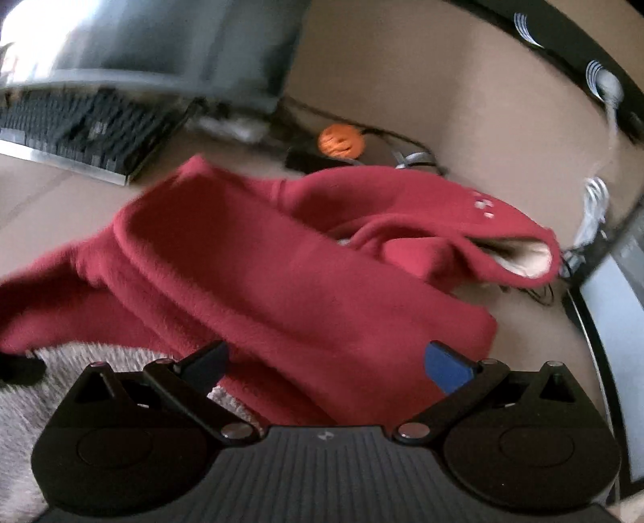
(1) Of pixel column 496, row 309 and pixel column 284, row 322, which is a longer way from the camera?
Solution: pixel column 496, row 309
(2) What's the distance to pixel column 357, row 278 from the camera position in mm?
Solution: 214 millimeters
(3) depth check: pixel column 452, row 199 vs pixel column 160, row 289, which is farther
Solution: pixel column 452, row 199
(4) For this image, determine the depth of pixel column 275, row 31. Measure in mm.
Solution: 238 millimeters
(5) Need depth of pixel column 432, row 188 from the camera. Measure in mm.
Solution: 263 millimeters
